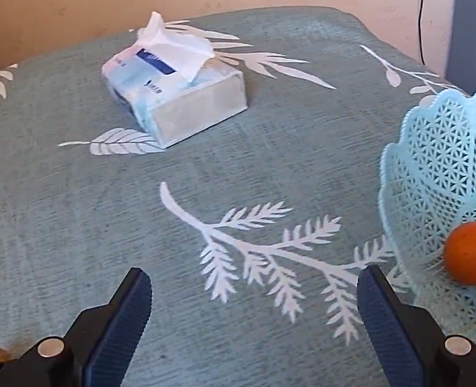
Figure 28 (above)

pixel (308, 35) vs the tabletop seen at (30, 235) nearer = The tabletop seen at (30, 235)
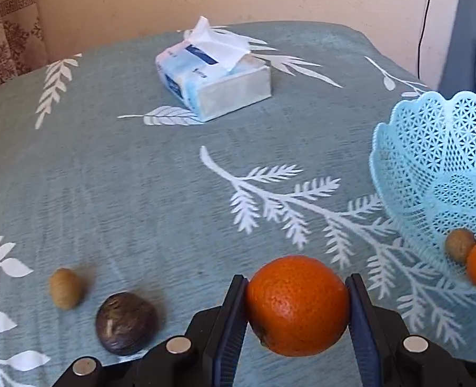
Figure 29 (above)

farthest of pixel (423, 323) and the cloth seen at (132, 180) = The cloth seen at (132, 180)
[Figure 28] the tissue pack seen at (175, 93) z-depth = 28.4 centimetres
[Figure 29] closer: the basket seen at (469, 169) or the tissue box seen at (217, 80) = The basket
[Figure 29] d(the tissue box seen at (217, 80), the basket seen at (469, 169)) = 26.6 centimetres
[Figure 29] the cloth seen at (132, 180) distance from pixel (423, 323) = 26.1 centimetres
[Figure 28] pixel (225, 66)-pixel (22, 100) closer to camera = Pixel (225, 66)
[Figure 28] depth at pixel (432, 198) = 22.2 centimetres
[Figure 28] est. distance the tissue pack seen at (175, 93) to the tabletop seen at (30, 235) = 16.0 centimetres
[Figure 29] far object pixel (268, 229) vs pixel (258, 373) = Pixel (268, 229)
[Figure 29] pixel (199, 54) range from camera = 35.2 centimetres
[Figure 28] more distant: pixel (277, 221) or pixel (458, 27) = Pixel (458, 27)
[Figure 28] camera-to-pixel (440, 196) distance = 22.7 centimetres
